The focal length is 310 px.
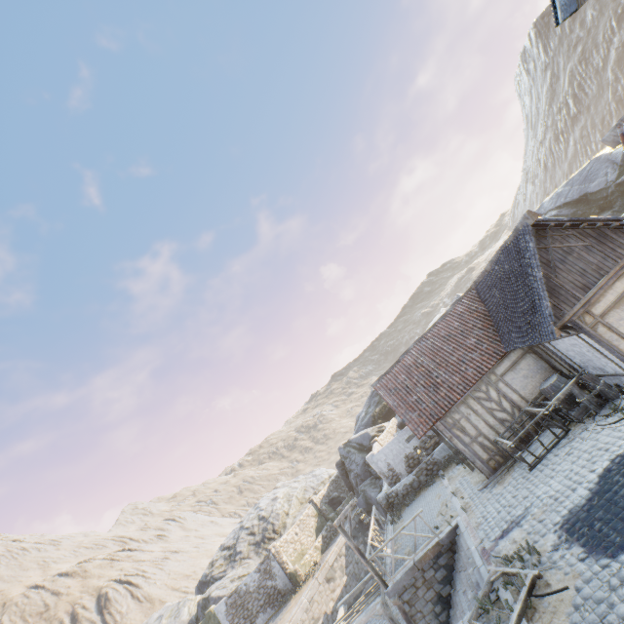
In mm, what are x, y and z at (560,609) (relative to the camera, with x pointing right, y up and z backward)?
(5014, -6019, -6305)

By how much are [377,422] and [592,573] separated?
28.7m

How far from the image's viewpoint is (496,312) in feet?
46.4

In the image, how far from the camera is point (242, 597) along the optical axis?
23.0 metres

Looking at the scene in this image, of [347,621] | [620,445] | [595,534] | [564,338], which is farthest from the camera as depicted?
[347,621]

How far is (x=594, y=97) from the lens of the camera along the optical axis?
232 feet

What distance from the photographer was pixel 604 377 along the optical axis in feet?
35.8

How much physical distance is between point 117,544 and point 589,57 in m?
154

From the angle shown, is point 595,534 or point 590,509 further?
point 590,509

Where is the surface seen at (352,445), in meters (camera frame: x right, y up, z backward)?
(4.01, -13.18, -30.89)

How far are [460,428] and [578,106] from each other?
100 m

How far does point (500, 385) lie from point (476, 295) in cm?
519

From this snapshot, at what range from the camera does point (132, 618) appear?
140ft

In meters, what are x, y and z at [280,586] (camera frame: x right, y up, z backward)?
(-2.32, -20.14, -22.89)

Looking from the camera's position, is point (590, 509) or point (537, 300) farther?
point (537, 300)

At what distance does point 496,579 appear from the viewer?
26.6 ft

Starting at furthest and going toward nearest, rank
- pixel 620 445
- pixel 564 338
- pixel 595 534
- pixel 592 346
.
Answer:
pixel 564 338
pixel 592 346
pixel 620 445
pixel 595 534

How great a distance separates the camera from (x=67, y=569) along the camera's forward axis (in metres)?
55.8

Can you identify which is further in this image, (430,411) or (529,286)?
(430,411)

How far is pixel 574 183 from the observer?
80.2 feet

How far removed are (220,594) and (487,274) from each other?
102 feet

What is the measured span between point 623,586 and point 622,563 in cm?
49

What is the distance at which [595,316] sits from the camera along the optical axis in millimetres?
9539
